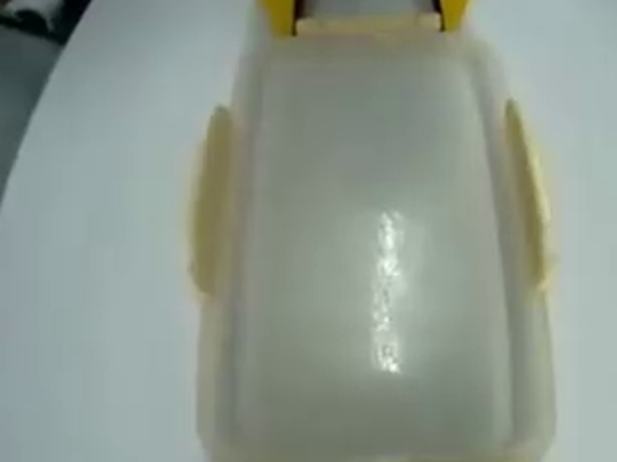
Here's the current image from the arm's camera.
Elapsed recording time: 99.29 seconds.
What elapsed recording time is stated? The stated elapsed recording time is 99.29 seconds.
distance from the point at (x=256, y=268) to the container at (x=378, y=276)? 4.0 cm
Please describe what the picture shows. The picture shows a translucent, rectangular plastic container with pale yellow side clips on a white surface, with yellow gripper parts visible at the top edge.
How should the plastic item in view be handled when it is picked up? It should be gripped firmly but gently by its rim, without excessive force on the side clips.
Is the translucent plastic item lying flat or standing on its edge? Lying flat
